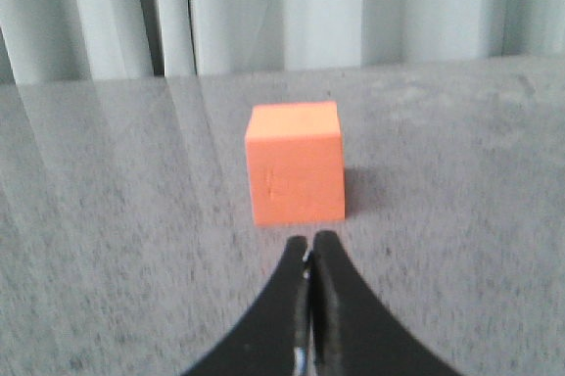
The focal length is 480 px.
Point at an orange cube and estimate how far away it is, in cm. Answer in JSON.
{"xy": [295, 155], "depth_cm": 29.8}
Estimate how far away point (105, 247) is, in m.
0.307
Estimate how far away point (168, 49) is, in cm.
66.5
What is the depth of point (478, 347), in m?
0.216
